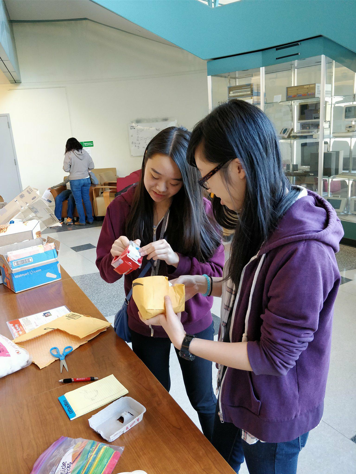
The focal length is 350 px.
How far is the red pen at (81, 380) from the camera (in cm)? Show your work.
Opposite edges: (59, 381), (98, 378)
True size across the line of sight ≈ 12.2 cm
Apparent size = √((98 - 59)² + (381 - 378)²) = 39 px
Depth = focal length · true size / apparent size = 350 · 12.2 / 39 = 109.5 cm
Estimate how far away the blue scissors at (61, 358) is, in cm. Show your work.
Opposite edges: (67, 346), (67, 371)
True size across the line of sight ≈ 8.9 cm
Apparent size = 371 - 346 = 25 px
Depth = focal length · true size / apparent size = 350 · 8.9 / 25 = 124.6 cm
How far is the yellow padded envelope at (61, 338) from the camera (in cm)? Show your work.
Opposite edges: (32, 361), (109, 322)
True size across the line of sight ≈ 32.6 cm
Apparent size = √((109 - 32)² + (361 - 322)²) = 86 px
Depth = focal length · true size / apparent size = 350 · 32.6 / 86 = 132.7 cm
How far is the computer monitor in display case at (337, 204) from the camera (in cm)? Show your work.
Opposite edges: (326, 199), (346, 199)
True size across the line of sight ≈ 26.2 cm
Apparent size = 346 - 326 = 20 px
Depth = focal length · true size / apparent size = 350 · 26.2 / 20 = 458.5 cm
